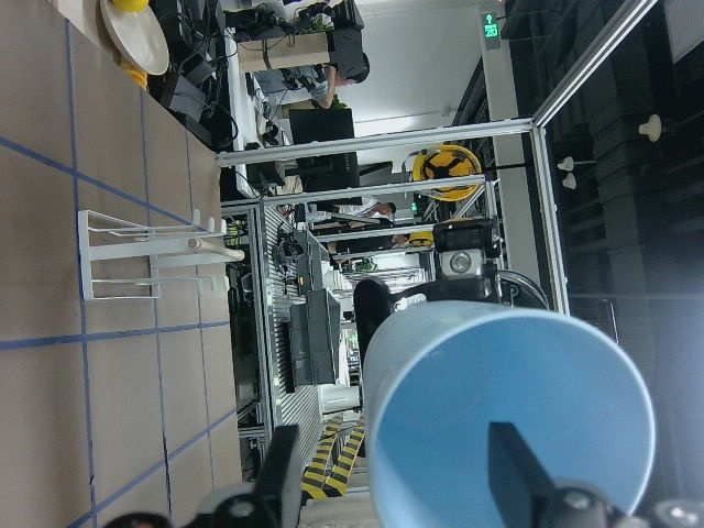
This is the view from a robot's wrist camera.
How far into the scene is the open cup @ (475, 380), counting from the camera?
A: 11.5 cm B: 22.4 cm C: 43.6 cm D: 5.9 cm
B: 22.4 cm
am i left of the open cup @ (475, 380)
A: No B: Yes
B: Yes
